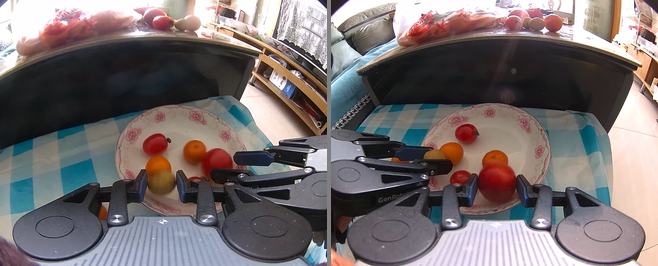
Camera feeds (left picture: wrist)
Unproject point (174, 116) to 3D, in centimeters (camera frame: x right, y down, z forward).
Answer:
(1.9, -3.5, 24.8)

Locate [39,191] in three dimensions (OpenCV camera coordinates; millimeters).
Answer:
(-177, 76, 154)

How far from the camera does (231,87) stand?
0.323 metres

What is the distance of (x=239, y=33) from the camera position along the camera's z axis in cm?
99.4

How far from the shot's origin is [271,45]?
0.914m

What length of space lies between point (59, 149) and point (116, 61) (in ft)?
0.531

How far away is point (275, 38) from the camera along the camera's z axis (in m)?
0.790

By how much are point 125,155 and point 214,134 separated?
14.1 cm

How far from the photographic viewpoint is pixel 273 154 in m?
0.135

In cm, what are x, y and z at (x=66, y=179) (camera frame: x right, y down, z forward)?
(-13.5, 5.8, 17.8)

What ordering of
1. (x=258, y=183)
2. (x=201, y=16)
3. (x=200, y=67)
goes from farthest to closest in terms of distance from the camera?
(x=201, y=16), (x=200, y=67), (x=258, y=183)

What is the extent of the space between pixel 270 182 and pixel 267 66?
1.256 metres

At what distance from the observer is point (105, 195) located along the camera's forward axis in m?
0.088

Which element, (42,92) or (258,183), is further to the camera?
(42,92)

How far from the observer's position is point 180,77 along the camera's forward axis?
249mm

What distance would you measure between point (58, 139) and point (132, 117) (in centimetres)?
13.9

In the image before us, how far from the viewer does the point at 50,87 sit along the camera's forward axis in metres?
0.164

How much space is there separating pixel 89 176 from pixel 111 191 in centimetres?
12.3

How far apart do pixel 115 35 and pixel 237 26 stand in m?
1.451

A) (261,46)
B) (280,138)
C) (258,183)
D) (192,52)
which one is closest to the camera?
(258,183)

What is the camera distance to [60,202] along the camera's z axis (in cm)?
6.3

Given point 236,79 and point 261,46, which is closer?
point 236,79

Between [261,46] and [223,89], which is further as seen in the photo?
[261,46]
